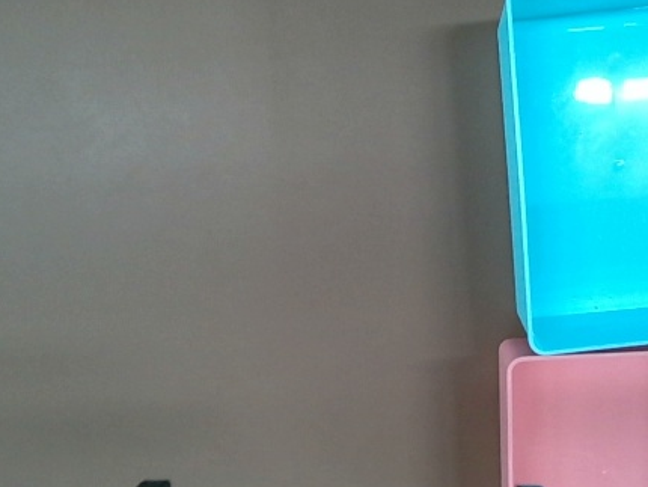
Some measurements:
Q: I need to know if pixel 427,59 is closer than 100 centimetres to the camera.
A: Yep.
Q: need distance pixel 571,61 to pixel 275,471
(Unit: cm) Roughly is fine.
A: approx 53 centimetres
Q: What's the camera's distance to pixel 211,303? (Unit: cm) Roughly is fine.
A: 63 centimetres from the camera.
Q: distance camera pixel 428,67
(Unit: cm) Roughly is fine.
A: Roughly 58 centimetres from the viewpoint.
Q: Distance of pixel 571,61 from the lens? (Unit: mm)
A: I'd say 562 millimetres.
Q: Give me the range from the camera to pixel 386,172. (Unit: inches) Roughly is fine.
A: I'd say 23 inches.
